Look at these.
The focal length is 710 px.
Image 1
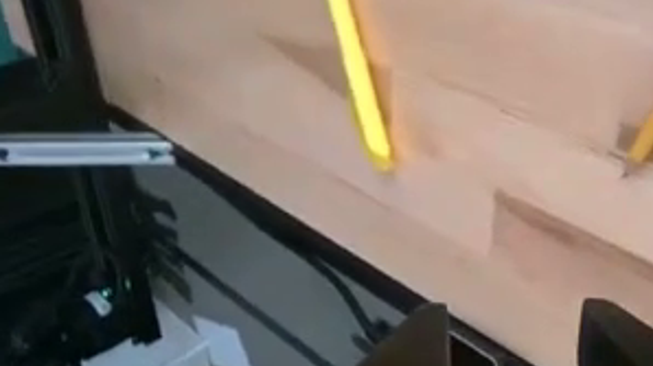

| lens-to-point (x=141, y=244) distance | 0.76 m |
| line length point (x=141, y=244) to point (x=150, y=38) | 0.28 m |
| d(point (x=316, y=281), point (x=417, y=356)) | 0.40 m |
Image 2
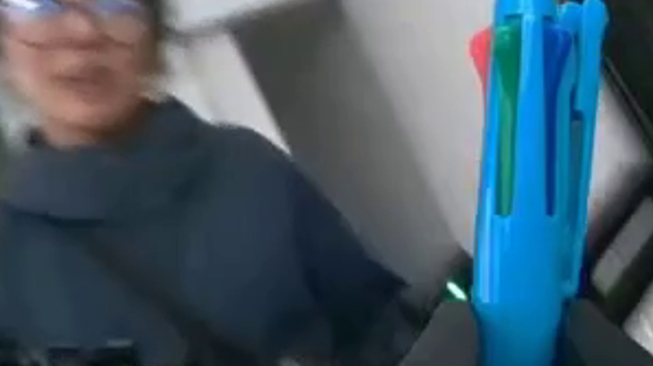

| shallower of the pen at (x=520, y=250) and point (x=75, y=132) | The pen at (x=520, y=250) |
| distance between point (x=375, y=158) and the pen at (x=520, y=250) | 3.77 m |
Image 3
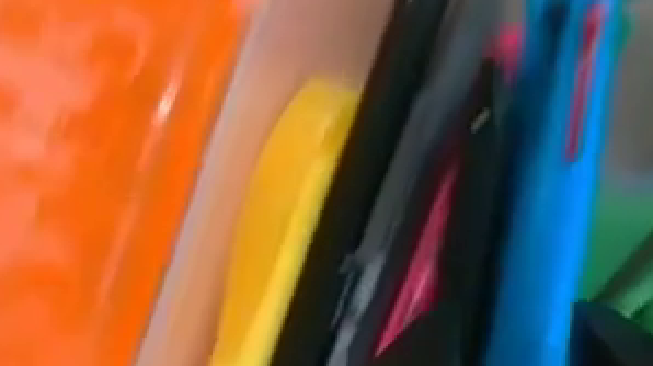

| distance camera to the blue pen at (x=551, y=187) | 0.11 m |
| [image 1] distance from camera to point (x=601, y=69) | 0.26 m |
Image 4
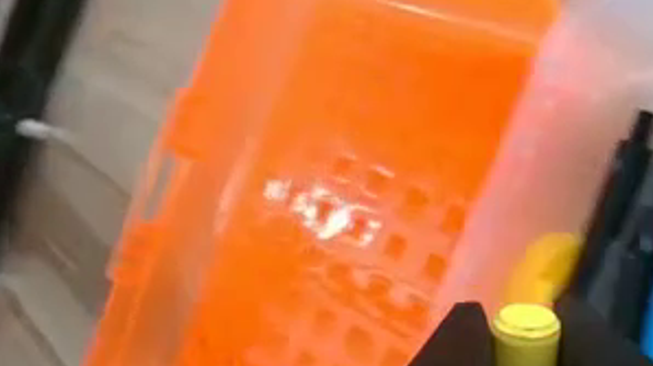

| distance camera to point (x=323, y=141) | 0.27 m |
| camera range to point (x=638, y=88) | 0.19 m |
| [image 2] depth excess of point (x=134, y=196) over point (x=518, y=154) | 0.60 m |
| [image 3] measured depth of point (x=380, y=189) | 0.13 m |
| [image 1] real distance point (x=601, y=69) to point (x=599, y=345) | 0.20 m |
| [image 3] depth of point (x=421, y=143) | 0.13 m |
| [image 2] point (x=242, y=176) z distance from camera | 0.74 m |
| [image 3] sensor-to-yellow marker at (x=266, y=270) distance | 0.14 m |
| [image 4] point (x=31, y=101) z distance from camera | 0.51 m |
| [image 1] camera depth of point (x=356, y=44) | 0.36 m |
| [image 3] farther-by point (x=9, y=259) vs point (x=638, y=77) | 0.02 m |
